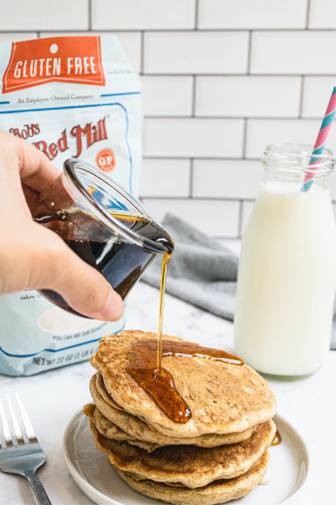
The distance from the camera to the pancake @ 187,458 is 426 mm.
